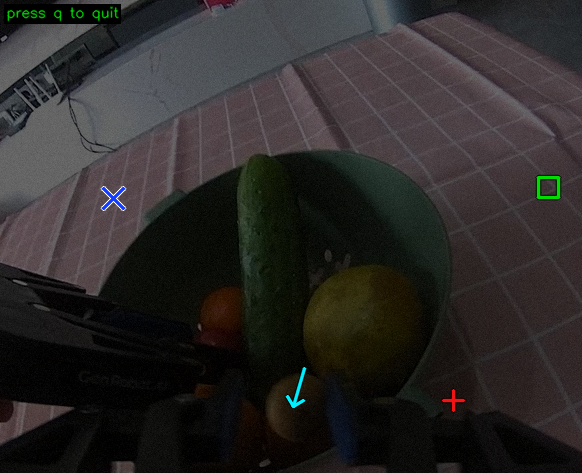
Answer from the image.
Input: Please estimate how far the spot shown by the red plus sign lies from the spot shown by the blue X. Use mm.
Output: 444
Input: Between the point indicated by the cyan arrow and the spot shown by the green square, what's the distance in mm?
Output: 249
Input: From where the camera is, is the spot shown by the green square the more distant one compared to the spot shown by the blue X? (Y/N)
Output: N
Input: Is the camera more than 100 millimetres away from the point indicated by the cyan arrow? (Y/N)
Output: Y
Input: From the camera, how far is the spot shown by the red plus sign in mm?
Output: 206
